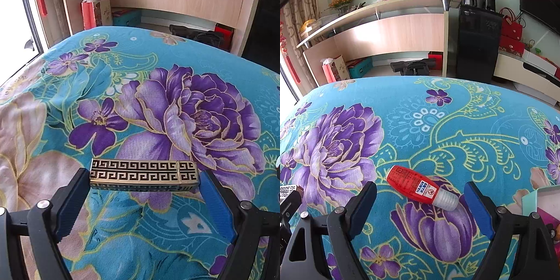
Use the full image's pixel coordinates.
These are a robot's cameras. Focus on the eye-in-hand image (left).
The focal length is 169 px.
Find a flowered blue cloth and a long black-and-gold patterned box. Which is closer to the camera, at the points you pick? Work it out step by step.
Flowered blue cloth: at (167, 68), depth ≈ 25.4 cm
Long black-and-gold patterned box: at (134, 172), depth ≈ 11.2 cm
Depths: 11.2 < 25.4
Answer: long black-and-gold patterned box
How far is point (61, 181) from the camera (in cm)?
14.6
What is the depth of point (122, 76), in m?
0.238
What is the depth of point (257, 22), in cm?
75.2
